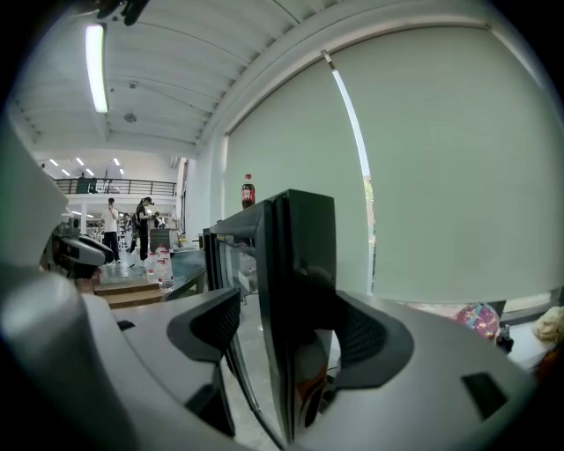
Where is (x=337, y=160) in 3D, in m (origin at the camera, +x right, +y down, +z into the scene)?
(0.326, -0.410, 0.748)

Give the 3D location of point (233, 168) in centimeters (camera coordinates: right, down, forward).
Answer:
(-70.6, -77.7, 163.4)

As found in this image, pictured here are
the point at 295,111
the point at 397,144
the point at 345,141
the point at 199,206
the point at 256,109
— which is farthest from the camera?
the point at 199,206

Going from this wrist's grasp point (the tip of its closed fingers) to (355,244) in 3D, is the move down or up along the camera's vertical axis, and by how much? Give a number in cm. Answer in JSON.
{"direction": "down", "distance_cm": 5.1}

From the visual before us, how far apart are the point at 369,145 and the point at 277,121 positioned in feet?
2.997

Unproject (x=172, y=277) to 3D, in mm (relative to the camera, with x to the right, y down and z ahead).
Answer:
(-1825, 830, 1677)

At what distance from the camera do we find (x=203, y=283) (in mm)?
1098

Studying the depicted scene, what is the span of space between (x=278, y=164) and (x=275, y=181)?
0.491 feet

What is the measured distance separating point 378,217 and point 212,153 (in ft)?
7.046

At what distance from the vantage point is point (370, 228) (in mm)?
647

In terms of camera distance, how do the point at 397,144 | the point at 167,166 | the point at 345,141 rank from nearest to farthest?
the point at 397,144 → the point at 345,141 → the point at 167,166

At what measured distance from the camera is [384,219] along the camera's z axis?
591 mm

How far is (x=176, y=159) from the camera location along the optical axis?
496.6 centimetres

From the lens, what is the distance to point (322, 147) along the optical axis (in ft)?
2.648

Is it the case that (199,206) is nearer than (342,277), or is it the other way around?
(342,277)

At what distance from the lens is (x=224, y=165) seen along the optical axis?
180.9 cm

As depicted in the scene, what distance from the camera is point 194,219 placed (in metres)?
2.390

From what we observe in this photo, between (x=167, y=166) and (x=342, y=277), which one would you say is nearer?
(x=342, y=277)

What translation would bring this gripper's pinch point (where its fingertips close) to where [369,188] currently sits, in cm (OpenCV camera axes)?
(46.2, -25.6, 53.0)

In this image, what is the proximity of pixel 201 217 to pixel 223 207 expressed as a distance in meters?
0.530

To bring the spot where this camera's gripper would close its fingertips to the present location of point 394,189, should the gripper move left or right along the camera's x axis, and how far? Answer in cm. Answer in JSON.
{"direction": "right", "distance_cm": 55.5}

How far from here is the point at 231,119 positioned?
152.1 cm

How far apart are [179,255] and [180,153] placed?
87.06 inches

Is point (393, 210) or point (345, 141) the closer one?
point (393, 210)

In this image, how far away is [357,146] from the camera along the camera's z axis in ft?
2.154

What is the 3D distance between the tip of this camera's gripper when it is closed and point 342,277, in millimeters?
796

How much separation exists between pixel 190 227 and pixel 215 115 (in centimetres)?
237.7
